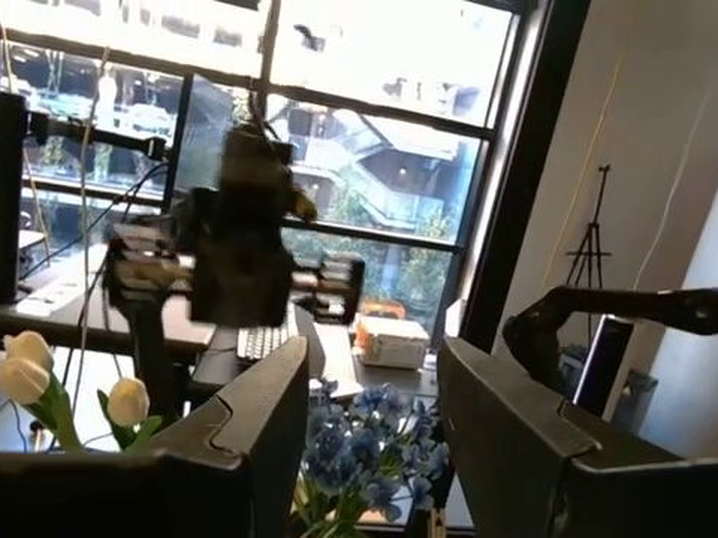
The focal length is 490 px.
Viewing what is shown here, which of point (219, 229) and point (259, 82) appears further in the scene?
point (259, 82)

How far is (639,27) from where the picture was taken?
9.662ft

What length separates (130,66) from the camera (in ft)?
9.17

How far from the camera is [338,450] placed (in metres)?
0.47

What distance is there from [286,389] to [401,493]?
17.90 inches

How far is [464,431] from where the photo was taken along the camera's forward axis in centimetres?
9.1

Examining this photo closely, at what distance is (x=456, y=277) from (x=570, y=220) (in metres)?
0.88

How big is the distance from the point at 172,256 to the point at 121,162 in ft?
9.90

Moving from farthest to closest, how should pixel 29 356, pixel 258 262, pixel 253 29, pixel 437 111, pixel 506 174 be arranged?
pixel 437 111
pixel 253 29
pixel 506 174
pixel 29 356
pixel 258 262

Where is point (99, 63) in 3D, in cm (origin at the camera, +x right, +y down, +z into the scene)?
(-152.0, -120.4, 275.1)

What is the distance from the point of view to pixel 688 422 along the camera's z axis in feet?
9.61

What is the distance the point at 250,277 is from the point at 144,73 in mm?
3007

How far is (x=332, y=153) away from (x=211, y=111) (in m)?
2.31

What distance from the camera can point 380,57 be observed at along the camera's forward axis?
315.7cm

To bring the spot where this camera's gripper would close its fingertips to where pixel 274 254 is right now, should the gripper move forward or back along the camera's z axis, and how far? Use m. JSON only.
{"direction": "forward", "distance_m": 0.232}

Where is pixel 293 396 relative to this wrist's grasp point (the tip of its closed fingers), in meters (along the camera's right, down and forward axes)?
(-0.015, 0.001, -0.031)

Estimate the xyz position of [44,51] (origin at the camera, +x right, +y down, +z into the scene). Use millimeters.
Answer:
(-1805, -1248, 2672)

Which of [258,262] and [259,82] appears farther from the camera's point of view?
[259,82]

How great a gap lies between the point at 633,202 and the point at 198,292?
3.53 m

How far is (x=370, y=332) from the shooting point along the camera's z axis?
132.29 inches

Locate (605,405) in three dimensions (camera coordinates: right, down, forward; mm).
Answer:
(1151, 643, 2317)

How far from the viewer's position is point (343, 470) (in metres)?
0.46

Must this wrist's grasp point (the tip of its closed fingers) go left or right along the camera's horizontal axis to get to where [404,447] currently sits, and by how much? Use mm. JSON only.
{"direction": "right", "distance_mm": 42}

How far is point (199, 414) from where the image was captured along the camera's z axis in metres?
0.07

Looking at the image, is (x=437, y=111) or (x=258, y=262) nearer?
(x=258, y=262)

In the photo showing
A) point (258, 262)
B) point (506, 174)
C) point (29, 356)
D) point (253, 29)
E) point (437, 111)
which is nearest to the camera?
point (258, 262)

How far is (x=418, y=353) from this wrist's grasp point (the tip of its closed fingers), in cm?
336.1
